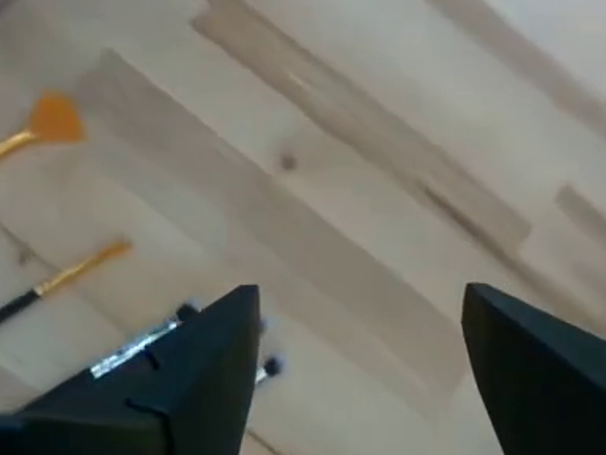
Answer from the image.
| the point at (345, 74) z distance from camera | 23 centimetres |
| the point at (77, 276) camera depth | 22 centimetres |
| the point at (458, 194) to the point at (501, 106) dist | 5 centimetres |
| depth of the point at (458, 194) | 24 centimetres |
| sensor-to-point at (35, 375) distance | 22 centimetres |
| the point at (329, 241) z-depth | 23 centimetres |
